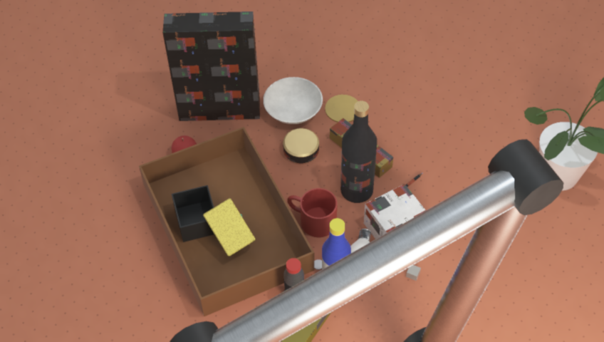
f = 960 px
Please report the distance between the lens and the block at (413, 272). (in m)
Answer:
2.08
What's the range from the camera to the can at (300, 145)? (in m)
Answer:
2.26
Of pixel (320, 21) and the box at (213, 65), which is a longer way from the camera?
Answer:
pixel (320, 21)
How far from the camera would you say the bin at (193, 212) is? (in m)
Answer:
2.19
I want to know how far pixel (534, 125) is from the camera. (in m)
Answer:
2.33
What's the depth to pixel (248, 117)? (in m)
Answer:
2.35
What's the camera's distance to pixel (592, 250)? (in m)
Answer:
2.12
